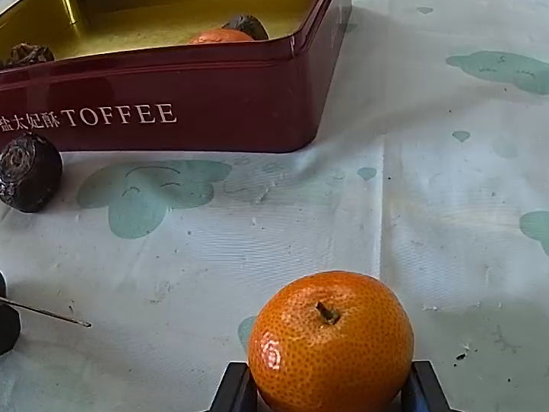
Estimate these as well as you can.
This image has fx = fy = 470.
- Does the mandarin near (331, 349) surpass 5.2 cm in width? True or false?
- false
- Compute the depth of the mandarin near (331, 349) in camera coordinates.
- about 103 mm
